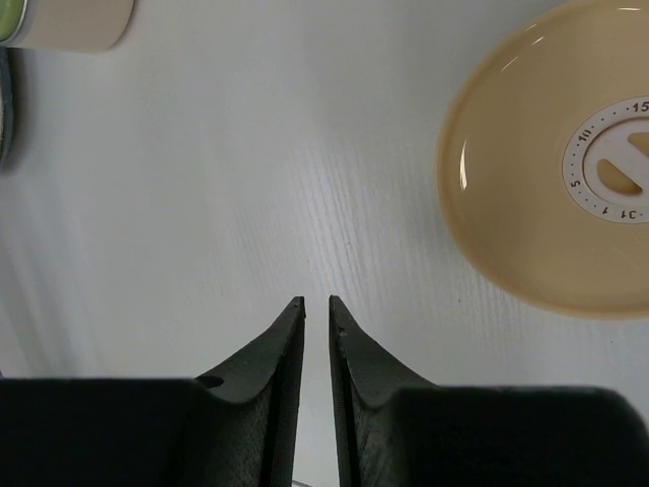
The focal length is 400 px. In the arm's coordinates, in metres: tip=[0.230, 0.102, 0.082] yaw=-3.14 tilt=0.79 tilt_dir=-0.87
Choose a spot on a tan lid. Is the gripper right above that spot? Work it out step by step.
Tan lid: pixel (523, 205)
Spot straight below the gripper: (390, 252)
Gap right in the image ≈ 0.059 m
Gap up in the image ≈ 0.034 m
Image right, in the arm's axes = (cos(yaw), sin(yaw)) = (cos(-3.14), sin(-3.14)) = (-1.000, -0.002)
Image up, in the arm's axes = (-sin(yaw), cos(yaw)) = (0.002, -1.000)
Move = gap right × image right + gap up × image up = 0.059 × (-1.000, -0.002) + 0.034 × (0.002, -1.000) = (-0.059, -0.034) m
New position = tip + move = (0.230, 0.102) + (-0.059, -0.034) = (0.171, 0.068) m
Length of the move = √((-0.059)² + (-0.034)²) = 0.068 m
Lined up (within 0.02 m)? 0.068 ≥ 0.02, so no
